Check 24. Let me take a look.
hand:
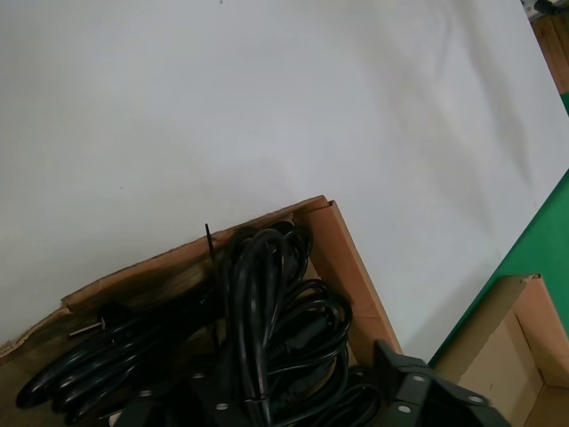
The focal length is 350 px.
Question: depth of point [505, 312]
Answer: around 0.393 m

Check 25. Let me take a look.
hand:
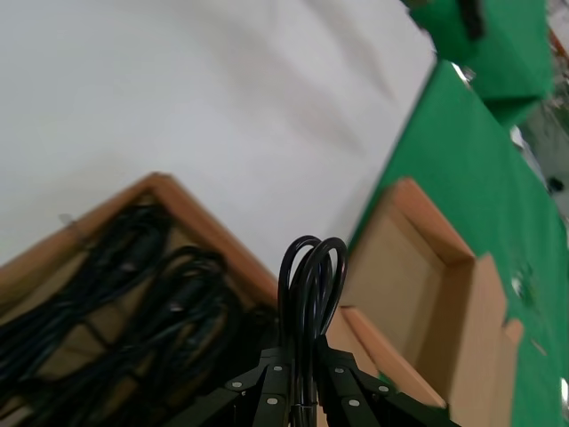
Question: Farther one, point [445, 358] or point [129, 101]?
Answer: point [445, 358]

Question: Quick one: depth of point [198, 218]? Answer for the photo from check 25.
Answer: around 0.296 m

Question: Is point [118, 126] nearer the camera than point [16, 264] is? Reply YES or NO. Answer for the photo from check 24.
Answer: NO

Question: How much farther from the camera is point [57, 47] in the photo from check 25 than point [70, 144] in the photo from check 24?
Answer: 0.095 m

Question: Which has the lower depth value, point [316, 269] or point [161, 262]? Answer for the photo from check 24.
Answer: point [161, 262]

